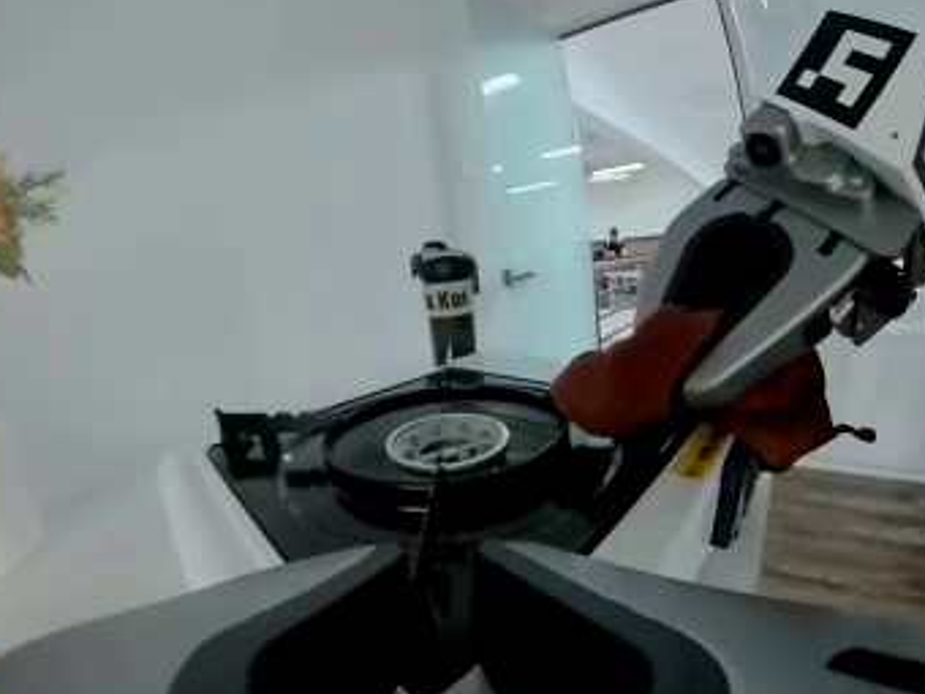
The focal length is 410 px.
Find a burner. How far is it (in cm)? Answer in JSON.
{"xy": [436, 444], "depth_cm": 21.2}
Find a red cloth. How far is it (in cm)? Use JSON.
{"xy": [613, 390], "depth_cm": 17.4}
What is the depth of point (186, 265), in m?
0.884
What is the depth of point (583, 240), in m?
2.076
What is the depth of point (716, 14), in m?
1.438
